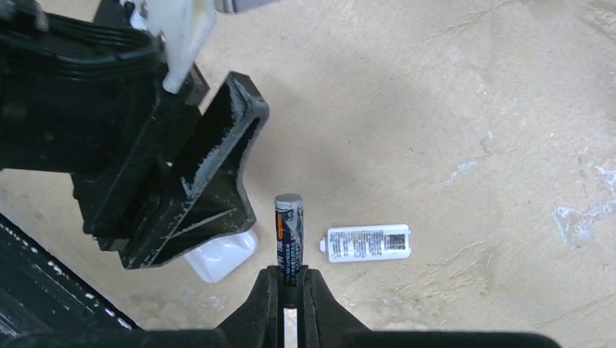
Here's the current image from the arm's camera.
> How far away does the white battery cover @ <366, 243> sit from the point where this was shot? I need it in centimeters. Round it.
28
> distance camera the point at <314, 14>
I need it in centimeters. Round it.
29
> Distance from the dark slim battery @ <288, 231> to the point at <314, 14>? I need it in centimeters. Round it.
20
> What distance is there between the point at <387, 5> and the white battery cover @ <366, 243>? I need it in centimeters. Round it.
16
> What's the camera's distance to the point at <518, 215>? I need it in centimeters. Round it.
27
> does the dark slim battery @ <288, 231> exceed 30 centimetres in distance from the camera
Reply YES or NO.
NO.
> Find the depth of the point at <387, 5>. I need it in centimeters. Round it.
28
